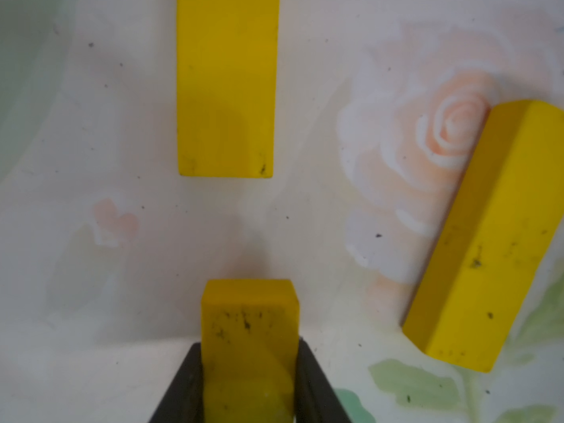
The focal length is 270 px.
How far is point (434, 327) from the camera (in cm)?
9.7
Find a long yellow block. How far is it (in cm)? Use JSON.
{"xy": [534, 147], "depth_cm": 8.9}
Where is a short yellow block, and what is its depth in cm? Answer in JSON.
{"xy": [250, 309], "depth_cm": 8.1}
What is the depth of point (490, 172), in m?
0.09
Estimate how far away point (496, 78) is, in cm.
9.8
